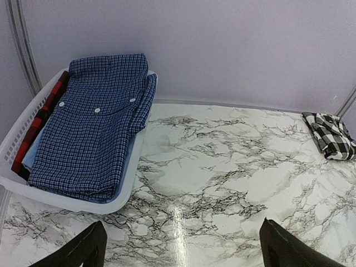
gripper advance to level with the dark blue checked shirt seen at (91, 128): 25.5 cm
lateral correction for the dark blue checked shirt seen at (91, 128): left
